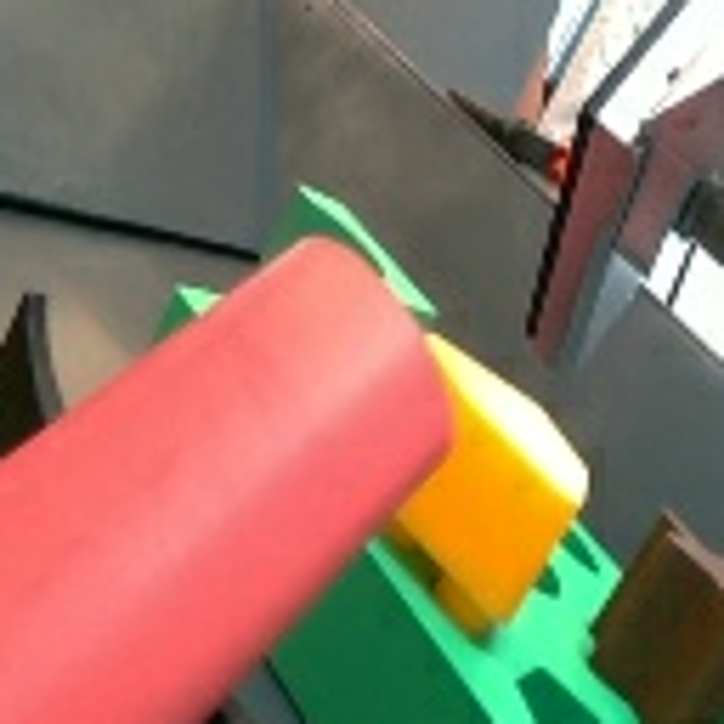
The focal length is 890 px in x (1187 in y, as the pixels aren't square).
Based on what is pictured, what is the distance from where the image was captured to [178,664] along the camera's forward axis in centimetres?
15.1

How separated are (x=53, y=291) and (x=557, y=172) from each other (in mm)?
387

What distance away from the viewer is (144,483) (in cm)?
15.7

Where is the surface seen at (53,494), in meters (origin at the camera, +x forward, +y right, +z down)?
(0.152, -0.053, 0.017)

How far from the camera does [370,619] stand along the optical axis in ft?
0.96

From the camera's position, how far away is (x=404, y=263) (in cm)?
62.3

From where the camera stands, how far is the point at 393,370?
187 mm

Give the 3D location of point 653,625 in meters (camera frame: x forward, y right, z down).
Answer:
(0.346, 0.110, 0.074)

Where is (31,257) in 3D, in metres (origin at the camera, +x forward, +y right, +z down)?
(0.401, -0.154, -0.036)

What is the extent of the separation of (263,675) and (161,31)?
345 millimetres

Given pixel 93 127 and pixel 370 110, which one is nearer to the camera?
pixel 93 127

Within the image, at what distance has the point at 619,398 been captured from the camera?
1.888ft

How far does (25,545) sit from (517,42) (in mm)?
1112

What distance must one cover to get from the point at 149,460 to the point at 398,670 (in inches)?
5.88

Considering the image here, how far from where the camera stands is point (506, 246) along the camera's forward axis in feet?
1.99

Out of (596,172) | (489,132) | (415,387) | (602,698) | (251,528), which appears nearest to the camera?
(596,172)

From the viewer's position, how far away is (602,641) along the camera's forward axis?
35.2 cm

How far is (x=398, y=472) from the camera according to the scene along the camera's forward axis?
0.611ft

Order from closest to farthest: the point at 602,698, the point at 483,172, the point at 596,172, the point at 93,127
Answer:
the point at 596,172, the point at 602,698, the point at 93,127, the point at 483,172

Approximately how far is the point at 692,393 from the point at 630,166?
1.600 ft

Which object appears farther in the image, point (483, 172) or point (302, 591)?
point (483, 172)

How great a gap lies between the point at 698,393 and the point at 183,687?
0.48m

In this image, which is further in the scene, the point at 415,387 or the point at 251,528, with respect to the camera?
the point at 415,387
